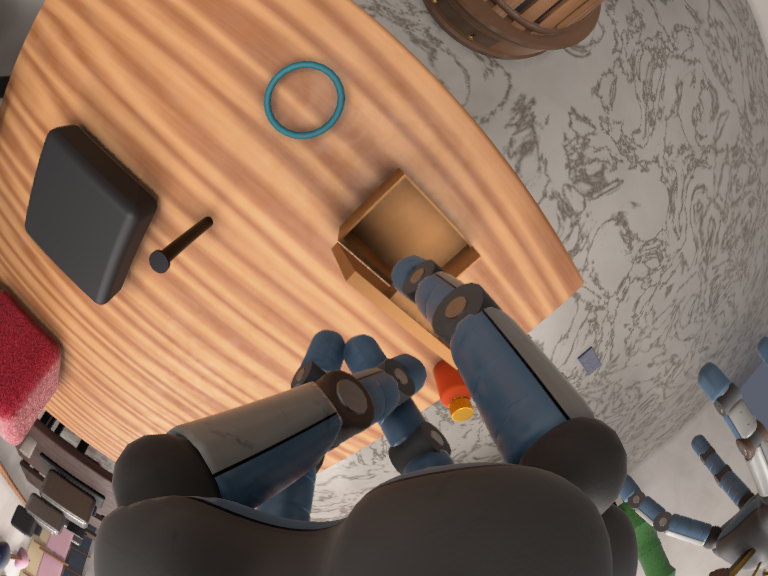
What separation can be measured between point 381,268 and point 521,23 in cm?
85.1

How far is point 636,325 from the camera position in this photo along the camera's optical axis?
1.65 m

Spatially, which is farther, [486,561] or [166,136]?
[166,136]

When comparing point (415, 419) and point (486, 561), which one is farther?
point (415, 419)

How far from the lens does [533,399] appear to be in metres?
0.06

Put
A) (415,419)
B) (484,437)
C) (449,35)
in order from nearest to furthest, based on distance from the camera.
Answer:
(415,419)
(449,35)
(484,437)

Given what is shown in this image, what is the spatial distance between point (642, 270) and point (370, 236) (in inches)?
71.25

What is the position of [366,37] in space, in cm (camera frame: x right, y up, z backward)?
(-2.3, 32.8, -33.2)

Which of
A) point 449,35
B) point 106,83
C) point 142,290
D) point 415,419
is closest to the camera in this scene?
point 415,419

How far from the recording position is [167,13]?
0.27 meters

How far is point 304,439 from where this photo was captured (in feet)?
0.23

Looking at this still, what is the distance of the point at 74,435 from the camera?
1.89 meters

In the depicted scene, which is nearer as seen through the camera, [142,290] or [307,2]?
[307,2]

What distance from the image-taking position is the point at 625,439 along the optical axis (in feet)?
8.20

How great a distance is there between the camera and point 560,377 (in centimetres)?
6.3

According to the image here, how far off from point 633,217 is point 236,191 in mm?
1743

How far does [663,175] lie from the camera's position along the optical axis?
1.17 metres

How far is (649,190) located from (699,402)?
12.127ft

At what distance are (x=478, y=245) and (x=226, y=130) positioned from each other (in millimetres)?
416

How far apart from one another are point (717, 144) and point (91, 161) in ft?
8.84

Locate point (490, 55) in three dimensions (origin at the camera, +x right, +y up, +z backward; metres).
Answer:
(0.378, 0.826, -0.893)

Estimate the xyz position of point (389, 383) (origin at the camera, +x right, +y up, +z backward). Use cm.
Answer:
(0.2, -3.7, -12.2)

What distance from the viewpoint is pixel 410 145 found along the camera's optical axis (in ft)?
1.35
